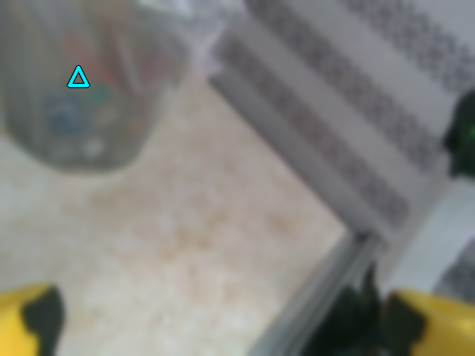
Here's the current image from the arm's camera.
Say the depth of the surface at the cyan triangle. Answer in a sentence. The camera sees the surface at the cyan triangle at a depth of 34.0 centimeters.
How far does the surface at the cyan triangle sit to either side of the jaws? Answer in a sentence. The left/right displacement of the surface at the cyan triangle relative to the tool tip is 15.3 centimeters to the left.
